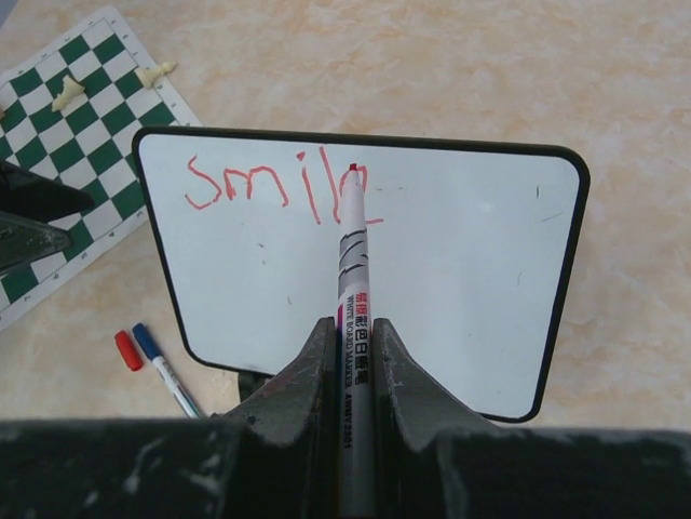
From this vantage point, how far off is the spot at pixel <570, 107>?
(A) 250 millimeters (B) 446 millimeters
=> (B)
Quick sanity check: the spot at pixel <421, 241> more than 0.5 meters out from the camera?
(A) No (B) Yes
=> (A)
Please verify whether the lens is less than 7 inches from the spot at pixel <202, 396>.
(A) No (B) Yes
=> (A)
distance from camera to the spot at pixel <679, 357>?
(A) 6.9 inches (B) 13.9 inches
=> (B)
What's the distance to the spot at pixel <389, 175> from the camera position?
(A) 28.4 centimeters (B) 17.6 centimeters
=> (A)
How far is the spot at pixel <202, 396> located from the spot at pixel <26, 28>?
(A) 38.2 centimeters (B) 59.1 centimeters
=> (B)
